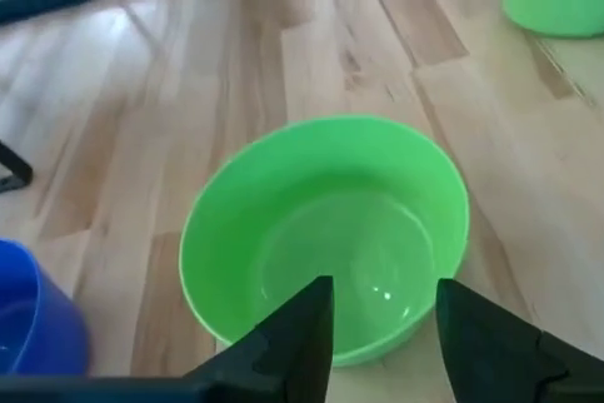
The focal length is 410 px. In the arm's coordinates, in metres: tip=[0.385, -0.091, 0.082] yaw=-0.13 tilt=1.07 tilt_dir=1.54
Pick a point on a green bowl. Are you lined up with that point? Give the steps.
Green bowl: pixel (598, 19)
Going straight down, the gripper lands at: (411, 383)
Offset right in the image ≈ 0.134 m
Offset up in the image ≈ 0.196 m
Image right, in the arm's axes = (cos(yaw), sin(yaw)) = (cos(-0.13), sin(-0.13)) = (0.992, -0.130)
Image up, in the arm's axes = (-sin(yaw), cos(yaw)) = (0.130, 0.992)
Move = offset right * image right + offset up * image up = 0.134 * (0.992, -0.130) + 0.196 * (0.130, 0.992) = (0.158, 0.177) m
New position = tip + move = (0.385, -0.091) + (0.158, 0.177) = (0.543, 0.086) m
Distance to move = sqrt(0.158^2 + 0.177^2) = 0.237 m
Lined up (within 0.02 m)? 0.237 >= 0.02, so no
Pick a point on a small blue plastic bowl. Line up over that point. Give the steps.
Small blue plastic bowl: pixel (0, 326)
Going straight down, the gripper lands at: (411, 383)
Offset right in the image ≈ -0.204 m
Offset up in the image ≈ 0.041 m
Image right, in the arm's axes = (cos(yaw), sin(yaw)) = (cos(-0.13), sin(-0.13)) = (0.992, -0.130)
Image up, in the arm's axes = (-sin(yaw), cos(yaw)) = (0.130, 0.992)
Move = offset right * image right + offset up * image up = -0.204 * (0.992, -0.130) + 0.041 * (0.130, 0.992) = (-0.197, 0.067) m
New position = tip + move = (0.385, -0.091) + (-0.197, 0.067) = (0.188, -0.024) m
Distance to move = sqrt((-0.197)^2 + 0.067^2) = 0.208 m
Lined up already (within 0.02 m)? 0.208 >= 0.02, so no
